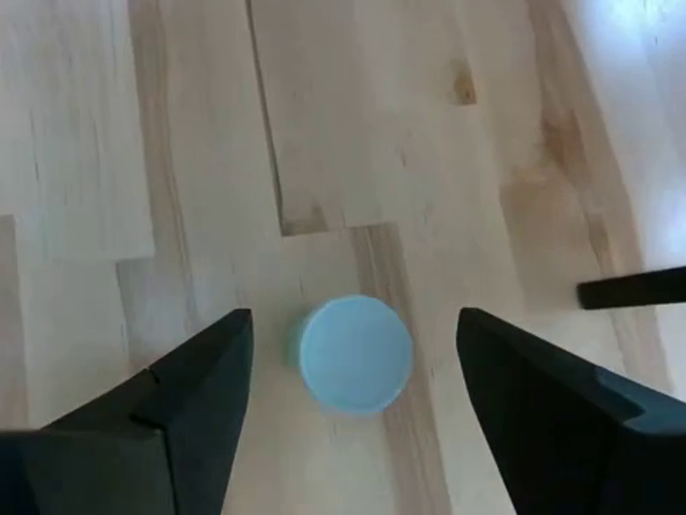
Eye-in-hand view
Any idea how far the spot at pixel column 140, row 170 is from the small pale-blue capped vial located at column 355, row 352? Roughly 0.107 metres.
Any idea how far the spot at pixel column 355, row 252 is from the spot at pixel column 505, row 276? Roughly 0.059 metres.
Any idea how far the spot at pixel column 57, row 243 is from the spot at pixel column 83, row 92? Roughly 0.056 metres.
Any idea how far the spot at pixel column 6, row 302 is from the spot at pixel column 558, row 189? Roughly 0.207 metres.
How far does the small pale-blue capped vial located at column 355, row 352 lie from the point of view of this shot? Looks like 0.105 metres.
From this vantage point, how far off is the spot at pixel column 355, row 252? 0.173 metres from the camera.
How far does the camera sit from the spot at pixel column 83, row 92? 0.163 metres.
